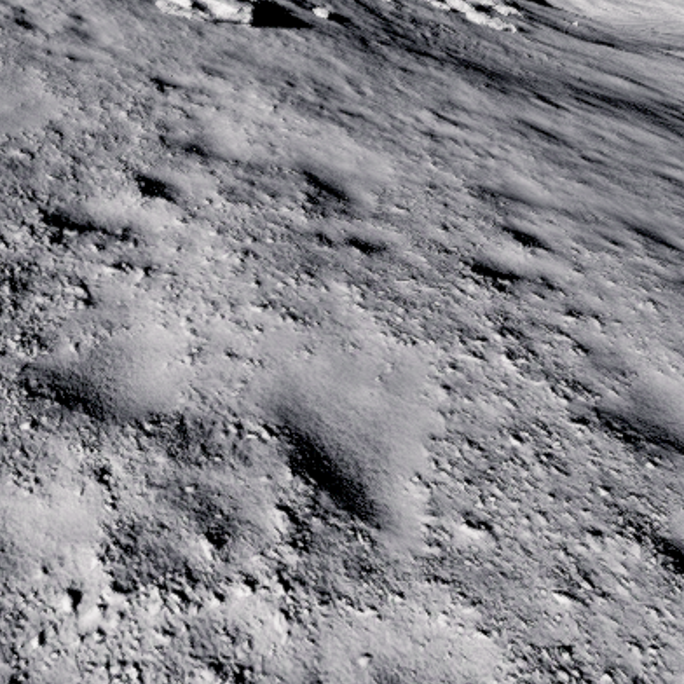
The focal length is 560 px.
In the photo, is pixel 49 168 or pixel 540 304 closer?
pixel 540 304

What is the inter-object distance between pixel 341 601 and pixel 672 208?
25.7 ft

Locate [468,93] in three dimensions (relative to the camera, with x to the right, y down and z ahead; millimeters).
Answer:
(2671, -5230, 11522)

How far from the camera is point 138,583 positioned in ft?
9.44

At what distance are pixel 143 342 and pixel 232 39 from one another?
8.95 m

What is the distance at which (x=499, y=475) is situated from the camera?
365 cm

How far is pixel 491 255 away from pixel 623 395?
83.9 inches

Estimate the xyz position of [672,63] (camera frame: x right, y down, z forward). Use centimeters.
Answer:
(1367, -1150, 2232)

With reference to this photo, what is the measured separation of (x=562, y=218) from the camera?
23.0 feet

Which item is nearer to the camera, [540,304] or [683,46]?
[540,304]

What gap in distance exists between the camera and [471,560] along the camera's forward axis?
3.15m

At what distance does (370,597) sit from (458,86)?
11.5 meters

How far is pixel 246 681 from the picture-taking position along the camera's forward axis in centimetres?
259

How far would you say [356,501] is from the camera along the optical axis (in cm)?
335

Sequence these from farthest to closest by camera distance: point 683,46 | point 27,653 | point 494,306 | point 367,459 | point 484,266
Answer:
point 683,46 → point 484,266 → point 494,306 → point 367,459 → point 27,653

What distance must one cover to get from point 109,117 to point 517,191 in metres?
5.44

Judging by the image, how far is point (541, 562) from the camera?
10.5ft

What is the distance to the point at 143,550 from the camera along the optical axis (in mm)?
3008

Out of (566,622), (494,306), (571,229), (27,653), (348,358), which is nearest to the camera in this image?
(27,653)

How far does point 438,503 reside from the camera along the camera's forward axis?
3414 mm

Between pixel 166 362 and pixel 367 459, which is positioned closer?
pixel 367 459

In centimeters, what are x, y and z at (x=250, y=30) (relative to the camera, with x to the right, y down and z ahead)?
(-190, -653, 1163)

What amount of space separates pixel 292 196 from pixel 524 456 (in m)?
3.95
